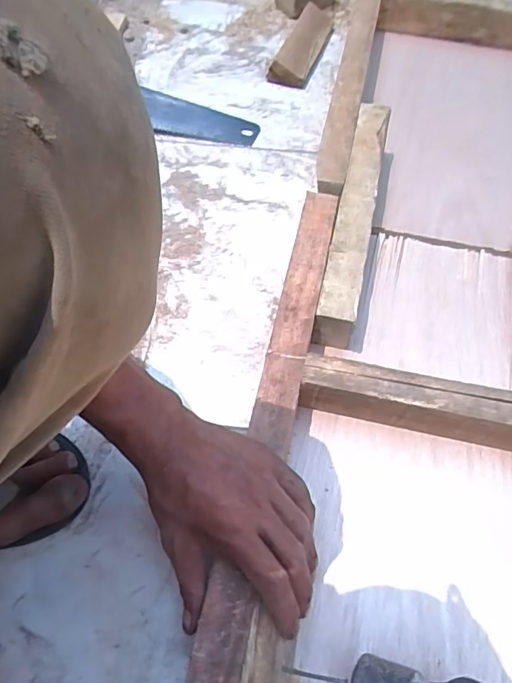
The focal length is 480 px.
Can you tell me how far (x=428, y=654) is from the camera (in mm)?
355

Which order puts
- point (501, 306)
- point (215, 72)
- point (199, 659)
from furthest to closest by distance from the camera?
point (215, 72) → point (501, 306) → point (199, 659)

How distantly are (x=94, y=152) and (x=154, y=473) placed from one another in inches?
10.71

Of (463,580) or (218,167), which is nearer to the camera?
(463,580)

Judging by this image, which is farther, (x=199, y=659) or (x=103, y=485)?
(x=103, y=485)

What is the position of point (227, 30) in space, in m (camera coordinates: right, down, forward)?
(-0.049, -0.549, 0.847)

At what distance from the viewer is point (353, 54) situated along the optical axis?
0.650m

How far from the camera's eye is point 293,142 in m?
0.678

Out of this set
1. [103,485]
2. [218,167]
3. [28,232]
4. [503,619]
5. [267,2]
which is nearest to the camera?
[28,232]

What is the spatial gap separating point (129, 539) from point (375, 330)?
0.308 m

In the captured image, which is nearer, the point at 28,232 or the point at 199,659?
the point at 28,232

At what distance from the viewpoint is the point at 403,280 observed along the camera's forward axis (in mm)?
535

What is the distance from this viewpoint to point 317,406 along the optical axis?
45.3 cm

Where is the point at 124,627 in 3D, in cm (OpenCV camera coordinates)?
(-10.4, 22.6, 37.9)

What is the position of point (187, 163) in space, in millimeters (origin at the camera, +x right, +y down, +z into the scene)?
(-94, -244, 656)

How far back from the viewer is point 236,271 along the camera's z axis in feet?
1.845

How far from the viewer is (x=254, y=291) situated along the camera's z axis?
21.38 inches

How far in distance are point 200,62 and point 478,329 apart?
62.4 cm

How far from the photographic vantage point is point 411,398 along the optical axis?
39.8 cm

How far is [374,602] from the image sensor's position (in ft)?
1.224

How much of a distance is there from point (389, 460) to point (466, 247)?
0.271 metres

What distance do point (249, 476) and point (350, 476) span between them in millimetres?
131

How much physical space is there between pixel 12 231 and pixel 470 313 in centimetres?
50.5
